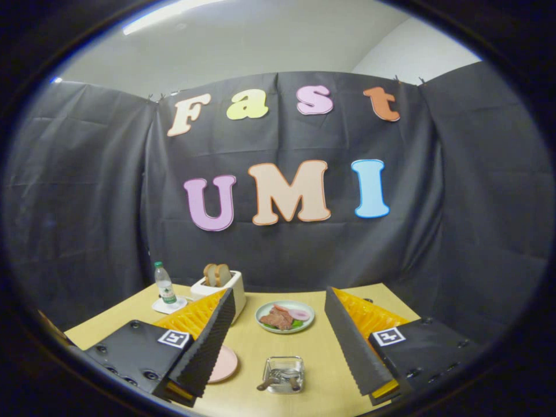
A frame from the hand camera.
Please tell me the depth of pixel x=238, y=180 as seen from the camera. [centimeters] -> I'd estimate 89.1 centimeters.
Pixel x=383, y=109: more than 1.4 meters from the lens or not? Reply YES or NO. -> NO
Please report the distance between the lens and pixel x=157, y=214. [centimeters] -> It's 93.7 centimeters away.
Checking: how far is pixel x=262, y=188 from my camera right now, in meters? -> Depth: 0.877 meters.
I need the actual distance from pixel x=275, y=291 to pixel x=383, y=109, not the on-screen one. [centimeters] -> I'd say 126.4 centimeters.
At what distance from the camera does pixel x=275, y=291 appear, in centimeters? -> 86.2 centimeters or so.
